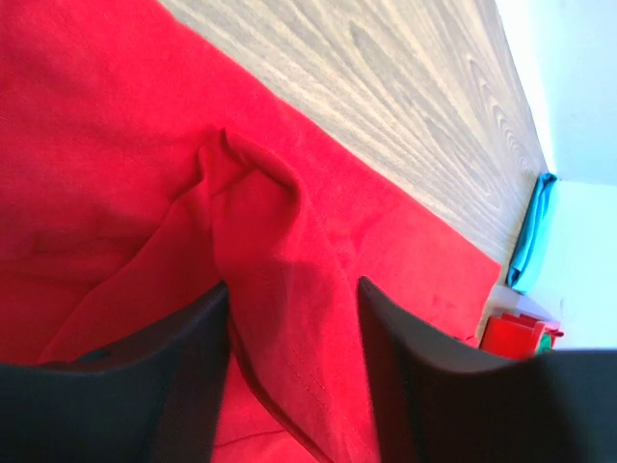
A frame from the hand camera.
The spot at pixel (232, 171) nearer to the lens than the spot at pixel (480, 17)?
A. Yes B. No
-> A
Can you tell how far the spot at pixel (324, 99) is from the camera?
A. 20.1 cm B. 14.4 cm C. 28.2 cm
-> A
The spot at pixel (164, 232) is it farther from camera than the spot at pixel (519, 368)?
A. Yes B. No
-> A
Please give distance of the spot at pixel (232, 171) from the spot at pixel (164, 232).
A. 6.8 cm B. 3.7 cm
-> B
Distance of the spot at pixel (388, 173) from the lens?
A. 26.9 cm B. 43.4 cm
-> A
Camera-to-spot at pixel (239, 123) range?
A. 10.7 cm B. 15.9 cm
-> B
